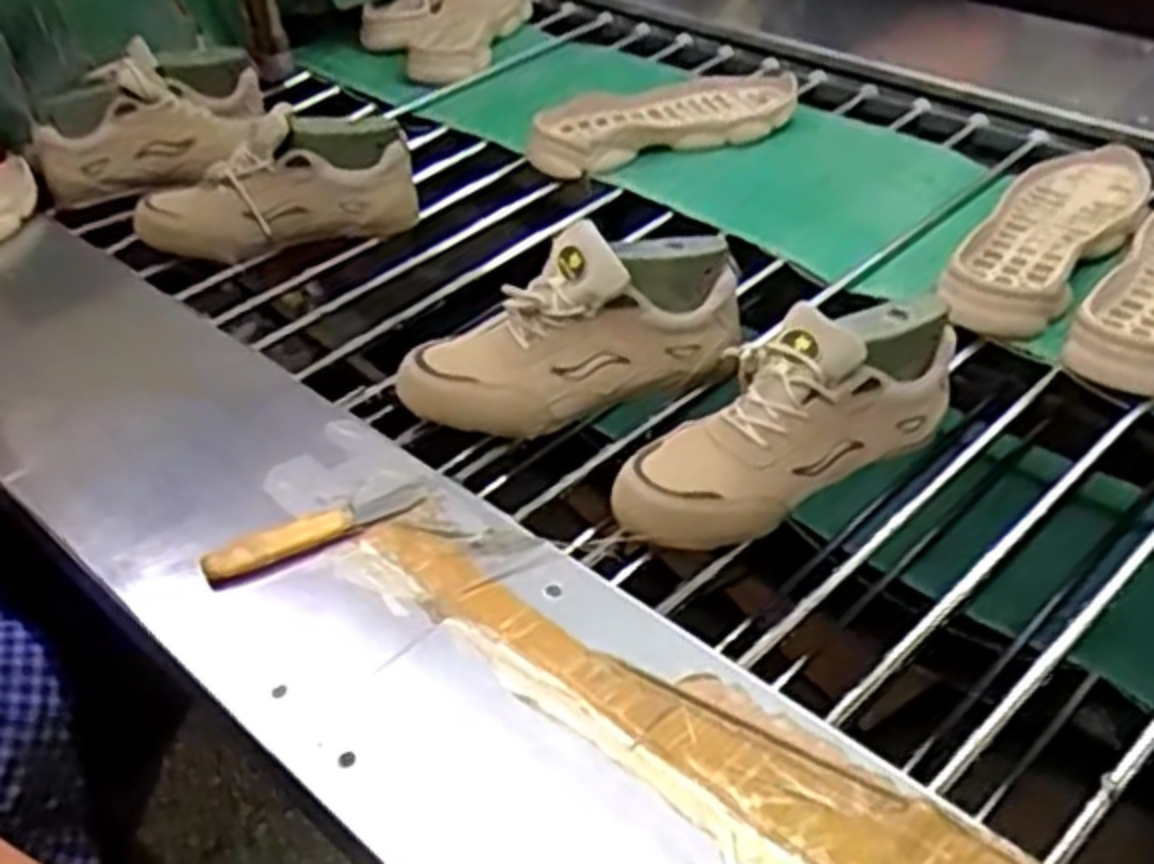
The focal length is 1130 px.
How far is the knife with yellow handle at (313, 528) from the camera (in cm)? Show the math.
Edge pixels: (202, 572), (428, 488)
True span ≈ 17.6 cm
Span in pixels = √((428 − 202)² + (572 − 488)²) = 241 px
Distance from the camera = focal length × true span ÷ span in pixels = 1130 × 17.6 ÷ 241 = 82.5 cm
